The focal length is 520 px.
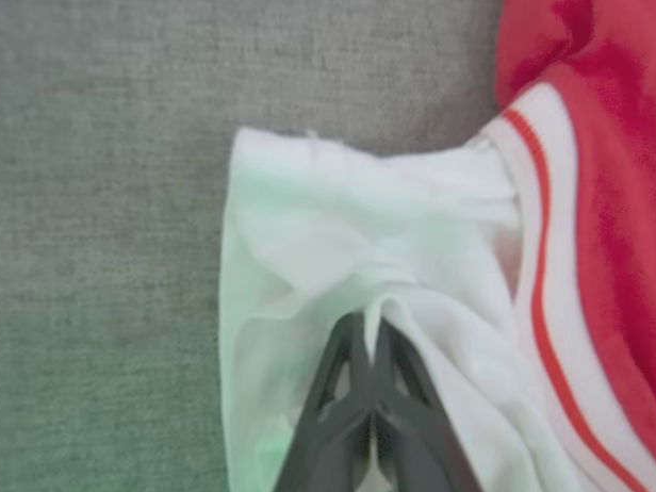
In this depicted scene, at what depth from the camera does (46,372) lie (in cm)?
10.7

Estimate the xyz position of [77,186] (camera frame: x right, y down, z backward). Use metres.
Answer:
(-0.052, -0.012, -0.112)

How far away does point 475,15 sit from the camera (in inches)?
5.37

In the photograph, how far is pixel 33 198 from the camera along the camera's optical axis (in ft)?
0.361

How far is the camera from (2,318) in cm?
10.7

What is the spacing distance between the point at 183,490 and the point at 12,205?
0.068 m

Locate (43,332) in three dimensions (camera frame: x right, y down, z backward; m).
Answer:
(-0.057, 0.017, -0.108)

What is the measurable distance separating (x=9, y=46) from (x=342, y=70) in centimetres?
7.2

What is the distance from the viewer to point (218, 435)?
0.113m

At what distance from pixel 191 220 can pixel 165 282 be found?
1.4 cm

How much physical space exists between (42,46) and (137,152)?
30 mm

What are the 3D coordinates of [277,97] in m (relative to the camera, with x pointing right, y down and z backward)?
(-0.012, -0.034, -0.122)

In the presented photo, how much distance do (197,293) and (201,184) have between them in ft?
0.078

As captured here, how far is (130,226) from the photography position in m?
0.113

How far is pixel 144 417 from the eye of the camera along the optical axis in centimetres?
11.0

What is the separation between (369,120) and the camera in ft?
0.413

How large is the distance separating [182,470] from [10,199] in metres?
0.066

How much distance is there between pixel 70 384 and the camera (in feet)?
0.354
